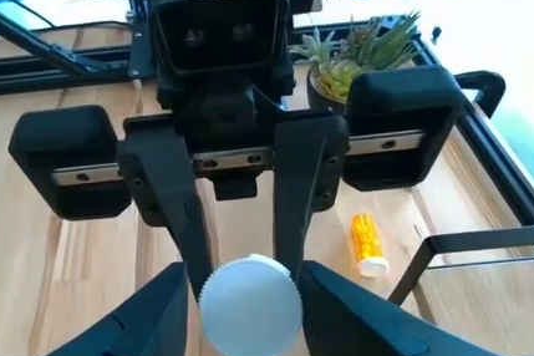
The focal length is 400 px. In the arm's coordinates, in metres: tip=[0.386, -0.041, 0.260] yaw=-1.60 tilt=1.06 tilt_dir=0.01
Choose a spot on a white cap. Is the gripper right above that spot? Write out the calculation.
White cap: pixel (249, 310)
Going straight down, the gripper lands at: (249, 277)
Gap right in the image ≈ -0.001 m
Gap up in the image ≈ -0.011 m
Image right, in the arm's axes = (cos(yaw), sin(yaw)) = (cos(-1.60), sin(-1.60)) = (-0.029, -1.000)
Image up, in the arm's axes = (-sin(yaw), cos(yaw)) = (1.000, -0.029)
Move = gap right × image right + gap up × image up = -0.001 × (-0.029, -1.000) + (-0.011) × (1.000, -0.029) = (-0.011, 0.001) m
Target = tip + move = (0.386, -0.041) + (-0.011, 0.001) = (0.375, -0.040) m
Length of the move = √((-0.011)² + 0.001²) = 0.011 m
Lined up (within 0.02 m)? 0.011 < 0.02, so yes
